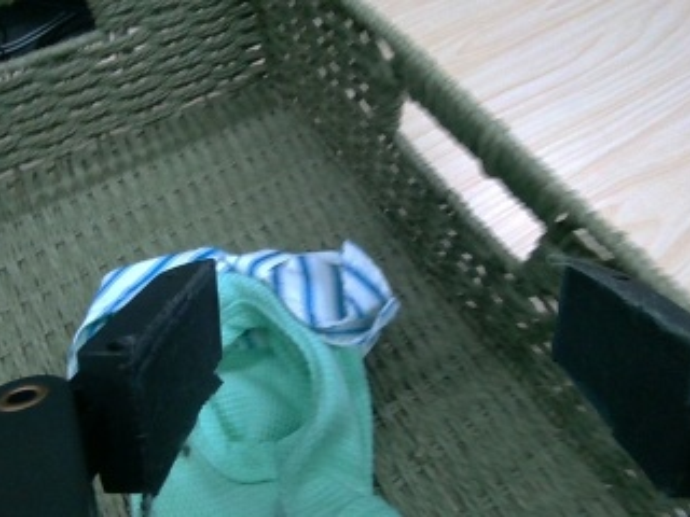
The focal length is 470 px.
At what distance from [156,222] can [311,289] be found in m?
0.125

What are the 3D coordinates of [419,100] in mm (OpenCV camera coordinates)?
(28, -59, 173)

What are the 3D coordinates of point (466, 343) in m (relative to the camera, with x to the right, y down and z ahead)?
(0.061, 0.042, 0.233)

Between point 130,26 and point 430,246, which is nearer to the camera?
point 430,246

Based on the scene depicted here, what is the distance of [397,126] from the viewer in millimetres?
205

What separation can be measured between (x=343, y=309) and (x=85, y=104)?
211 mm

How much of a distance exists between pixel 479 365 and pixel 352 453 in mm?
83

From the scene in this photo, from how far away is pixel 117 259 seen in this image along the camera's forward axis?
259mm

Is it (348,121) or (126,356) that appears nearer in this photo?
(126,356)

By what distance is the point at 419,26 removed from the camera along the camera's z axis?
36.9 centimetres

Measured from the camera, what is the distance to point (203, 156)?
0.295m

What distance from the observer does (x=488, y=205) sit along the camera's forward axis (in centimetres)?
28.1

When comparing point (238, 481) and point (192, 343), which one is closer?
point (192, 343)

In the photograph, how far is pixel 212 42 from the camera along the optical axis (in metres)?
0.288

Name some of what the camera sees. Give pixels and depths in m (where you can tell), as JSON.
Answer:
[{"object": "basket wall", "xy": [473, 119], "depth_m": 0.153}, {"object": "mint cloth", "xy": [300, 421]}, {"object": "striped cloth", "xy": [322, 285], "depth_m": 0.198}]

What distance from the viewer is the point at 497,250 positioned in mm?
183

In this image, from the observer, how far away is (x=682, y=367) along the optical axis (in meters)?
0.067

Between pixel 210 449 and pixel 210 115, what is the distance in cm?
21.6
